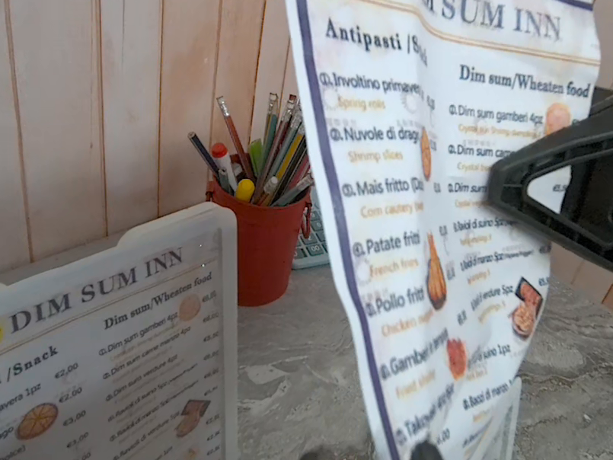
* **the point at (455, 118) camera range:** 16.4 centimeters
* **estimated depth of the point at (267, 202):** 49.0 centimeters
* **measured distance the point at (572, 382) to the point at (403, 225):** 49.2 centimeters
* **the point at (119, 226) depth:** 62.2 centimeters
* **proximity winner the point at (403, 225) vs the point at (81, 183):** The point at (403, 225)
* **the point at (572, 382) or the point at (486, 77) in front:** The point at (486, 77)
